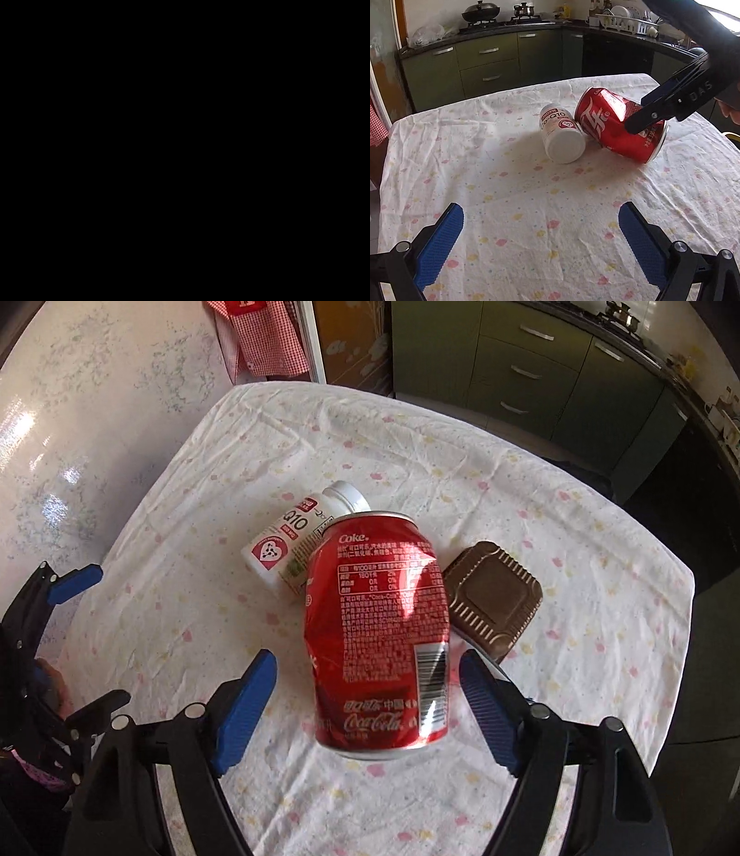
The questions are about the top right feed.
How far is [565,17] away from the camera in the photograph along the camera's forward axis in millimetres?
1718

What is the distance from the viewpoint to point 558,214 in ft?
0.587

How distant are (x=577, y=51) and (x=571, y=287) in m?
1.503

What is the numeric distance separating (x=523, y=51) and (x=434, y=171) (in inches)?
54.46

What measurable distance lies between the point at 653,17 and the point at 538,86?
1382 millimetres

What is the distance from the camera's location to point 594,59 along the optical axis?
1245mm

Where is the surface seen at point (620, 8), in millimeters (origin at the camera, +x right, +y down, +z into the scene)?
(547, -1128, 1204)

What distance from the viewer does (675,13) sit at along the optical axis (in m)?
0.106

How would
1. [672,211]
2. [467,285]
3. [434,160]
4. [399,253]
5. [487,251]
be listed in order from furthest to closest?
[434,160], [672,211], [487,251], [467,285], [399,253]

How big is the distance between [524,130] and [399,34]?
1.689 m

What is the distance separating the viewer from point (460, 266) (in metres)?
0.129

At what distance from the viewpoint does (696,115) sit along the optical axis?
355 millimetres

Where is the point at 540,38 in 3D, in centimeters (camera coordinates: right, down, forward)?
(-10.0, -87.3, 134.9)

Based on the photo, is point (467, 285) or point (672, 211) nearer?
point (467, 285)

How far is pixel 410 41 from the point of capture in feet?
3.299

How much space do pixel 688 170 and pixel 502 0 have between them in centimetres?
197.6

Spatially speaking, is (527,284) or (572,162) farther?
(572,162)

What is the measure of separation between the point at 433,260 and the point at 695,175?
29.2 cm

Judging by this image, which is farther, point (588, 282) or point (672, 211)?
point (672, 211)

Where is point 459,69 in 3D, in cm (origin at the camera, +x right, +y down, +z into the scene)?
(-66.4, -57.4, 117.6)

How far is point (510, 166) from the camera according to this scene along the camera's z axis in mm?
227

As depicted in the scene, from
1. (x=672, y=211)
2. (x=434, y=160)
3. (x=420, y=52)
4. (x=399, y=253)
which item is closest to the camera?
(x=399, y=253)

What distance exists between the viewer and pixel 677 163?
0.236m
